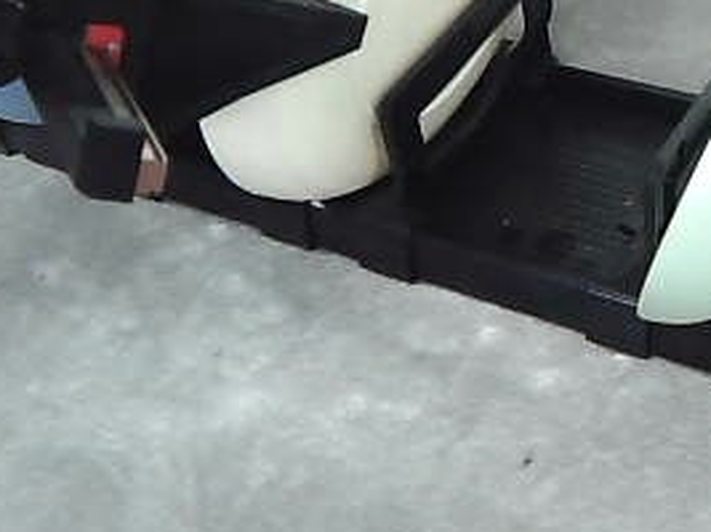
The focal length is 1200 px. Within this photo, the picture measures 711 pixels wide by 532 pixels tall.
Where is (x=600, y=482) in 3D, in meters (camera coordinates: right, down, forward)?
(0.074, 0.066, 0.357)

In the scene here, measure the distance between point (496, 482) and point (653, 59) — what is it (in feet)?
0.71

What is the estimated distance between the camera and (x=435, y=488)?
0.37 m

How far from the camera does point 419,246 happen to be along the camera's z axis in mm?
422

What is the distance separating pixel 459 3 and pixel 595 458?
0.16 m

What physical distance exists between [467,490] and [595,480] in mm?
40

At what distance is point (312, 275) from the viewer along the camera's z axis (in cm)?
45.2

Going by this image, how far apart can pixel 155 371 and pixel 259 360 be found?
0.04m

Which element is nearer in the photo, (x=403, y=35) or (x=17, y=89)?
(x=403, y=35)

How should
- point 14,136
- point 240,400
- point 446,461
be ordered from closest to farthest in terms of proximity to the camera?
point 446,461, point 240,400, point 14,136

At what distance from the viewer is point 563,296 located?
393 mm

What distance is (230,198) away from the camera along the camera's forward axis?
1.552 ft

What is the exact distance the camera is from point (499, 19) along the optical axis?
43.2 centimetres

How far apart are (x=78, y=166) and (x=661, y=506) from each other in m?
0.19

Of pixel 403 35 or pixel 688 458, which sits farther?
pixel 403 35

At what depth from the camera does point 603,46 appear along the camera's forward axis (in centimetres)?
50.9

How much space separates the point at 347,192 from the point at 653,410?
137mm

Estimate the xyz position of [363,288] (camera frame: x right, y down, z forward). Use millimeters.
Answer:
(3, 8, 440)

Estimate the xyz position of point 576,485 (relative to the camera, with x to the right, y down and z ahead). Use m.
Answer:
(0.066, 0.067, 0.359)

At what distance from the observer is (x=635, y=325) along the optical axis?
1.243 ft

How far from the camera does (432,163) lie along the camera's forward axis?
0.43m

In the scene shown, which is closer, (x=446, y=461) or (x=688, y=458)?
(x=688, y=458)

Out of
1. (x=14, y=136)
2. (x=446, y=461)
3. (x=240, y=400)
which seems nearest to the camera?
(x=446, y=461)
